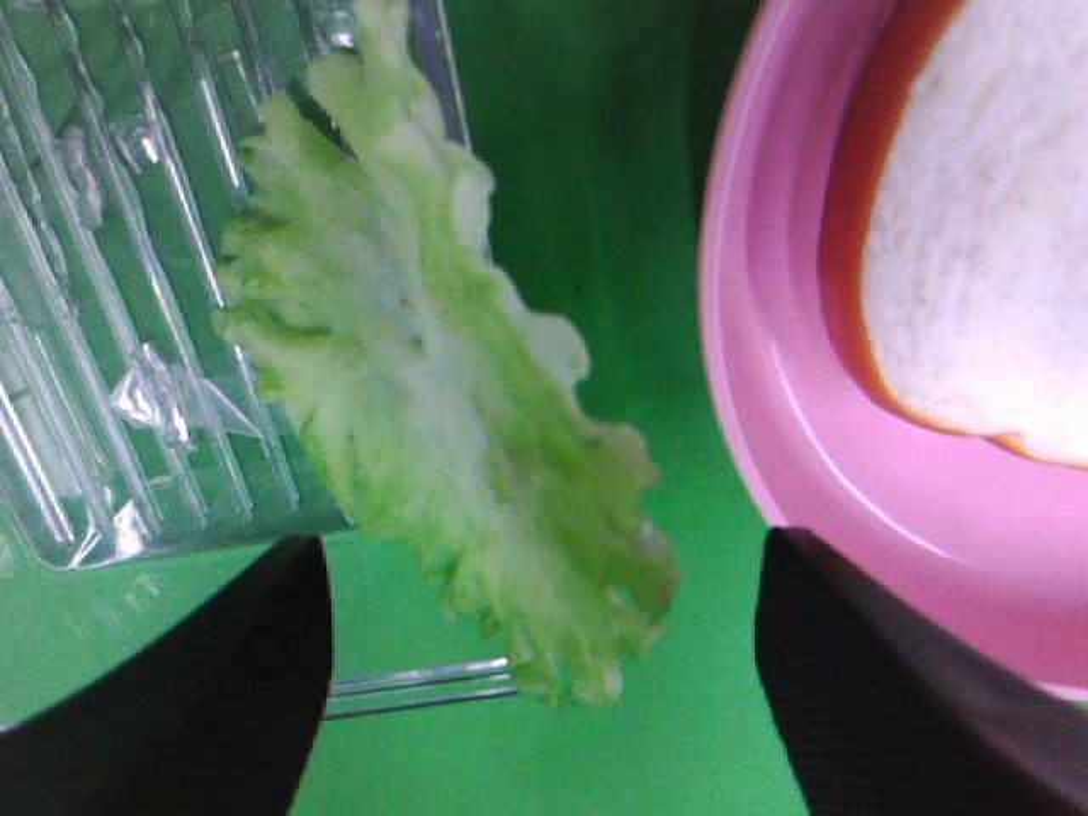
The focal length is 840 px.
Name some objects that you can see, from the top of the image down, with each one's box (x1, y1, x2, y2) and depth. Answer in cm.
pink bowl: [700, 0, 1088, 695]; 19.0 cm
bread slice: [821, 0, 1088, 466]; 14.8 cm
green lettuce leaf: [218, 0, 678, 704]; 15.2 cm
clear plastic tray: [0, 0, 464, 570]; 18.8 cm

